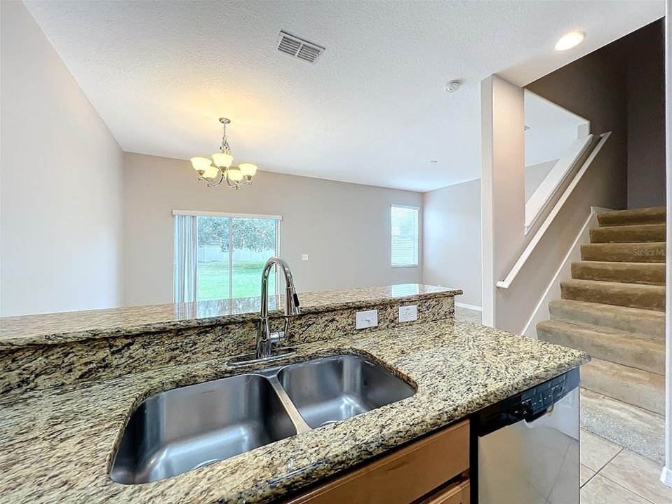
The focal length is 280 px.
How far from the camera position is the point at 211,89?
2456mm

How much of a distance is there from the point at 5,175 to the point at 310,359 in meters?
2.00

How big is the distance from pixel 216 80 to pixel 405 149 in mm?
2571

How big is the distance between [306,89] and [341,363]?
2.34 m

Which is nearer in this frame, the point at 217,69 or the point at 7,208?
the point at 7,208

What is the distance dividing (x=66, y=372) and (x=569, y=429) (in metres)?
1.61

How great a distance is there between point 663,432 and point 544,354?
132 cm

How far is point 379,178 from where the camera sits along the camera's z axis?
5.63m

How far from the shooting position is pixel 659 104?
379 centimetres

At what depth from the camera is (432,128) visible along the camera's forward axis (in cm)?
331

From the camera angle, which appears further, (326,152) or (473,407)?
(326,152)

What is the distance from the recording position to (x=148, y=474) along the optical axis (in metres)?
0.76

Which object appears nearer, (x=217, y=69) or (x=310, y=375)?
(x=310, y=375)

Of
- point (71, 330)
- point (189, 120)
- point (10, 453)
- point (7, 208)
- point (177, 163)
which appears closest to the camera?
point (10, 453)

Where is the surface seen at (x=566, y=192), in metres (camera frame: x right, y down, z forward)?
(2.37, -0.61, 2.90)

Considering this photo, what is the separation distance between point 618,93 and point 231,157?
5239mm

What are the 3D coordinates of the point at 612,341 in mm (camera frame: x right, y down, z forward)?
(2027, 656, 2074)

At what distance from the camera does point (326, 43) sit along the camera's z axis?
1.94 m

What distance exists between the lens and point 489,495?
78 centimetres

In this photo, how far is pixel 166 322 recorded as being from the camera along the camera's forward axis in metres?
0.93

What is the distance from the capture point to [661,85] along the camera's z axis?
3.89 meters

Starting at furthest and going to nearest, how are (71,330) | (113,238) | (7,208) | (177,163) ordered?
(177,163) > (113,238) > (7,208) > (71,330)

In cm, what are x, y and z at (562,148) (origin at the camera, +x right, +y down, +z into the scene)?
(335, -153, 416)
